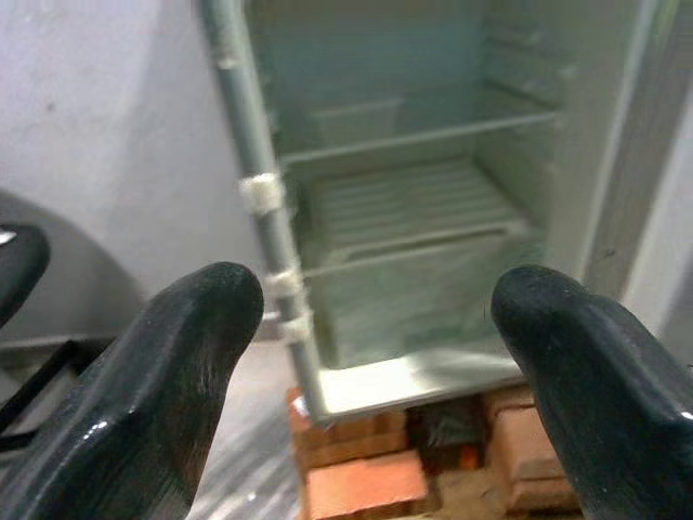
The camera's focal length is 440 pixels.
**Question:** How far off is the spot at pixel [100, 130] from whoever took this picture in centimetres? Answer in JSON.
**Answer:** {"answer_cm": 85.4}

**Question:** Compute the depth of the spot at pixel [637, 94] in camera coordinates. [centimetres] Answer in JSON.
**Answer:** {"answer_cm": 46.2}

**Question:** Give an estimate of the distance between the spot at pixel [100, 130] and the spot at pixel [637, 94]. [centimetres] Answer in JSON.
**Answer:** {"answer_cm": 88.0}

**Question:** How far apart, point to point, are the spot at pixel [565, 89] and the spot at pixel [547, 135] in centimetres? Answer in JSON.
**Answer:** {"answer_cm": 6.8}

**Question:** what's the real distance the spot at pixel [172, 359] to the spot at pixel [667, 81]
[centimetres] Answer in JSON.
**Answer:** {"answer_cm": 52.4}

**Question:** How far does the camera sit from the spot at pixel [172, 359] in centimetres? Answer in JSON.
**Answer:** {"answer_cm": 6.3}

